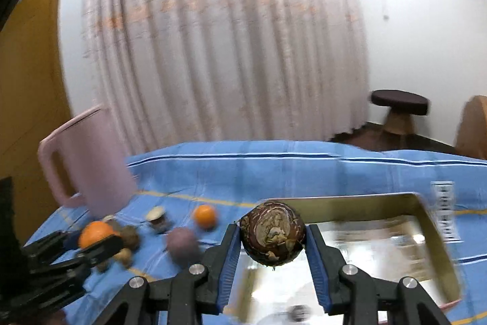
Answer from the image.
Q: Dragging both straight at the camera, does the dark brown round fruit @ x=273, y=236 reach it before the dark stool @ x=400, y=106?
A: Yes.
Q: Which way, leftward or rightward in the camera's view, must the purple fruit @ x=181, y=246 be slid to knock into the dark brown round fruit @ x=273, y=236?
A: Rightward.
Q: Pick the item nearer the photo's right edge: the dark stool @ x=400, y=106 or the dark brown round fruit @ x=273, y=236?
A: The dark stool.
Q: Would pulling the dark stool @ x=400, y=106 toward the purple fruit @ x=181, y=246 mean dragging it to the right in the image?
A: No.
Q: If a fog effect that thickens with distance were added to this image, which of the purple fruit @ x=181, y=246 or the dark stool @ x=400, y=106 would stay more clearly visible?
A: The purple fruit.
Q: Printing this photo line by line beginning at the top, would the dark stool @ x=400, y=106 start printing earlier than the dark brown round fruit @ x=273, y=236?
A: Yes.
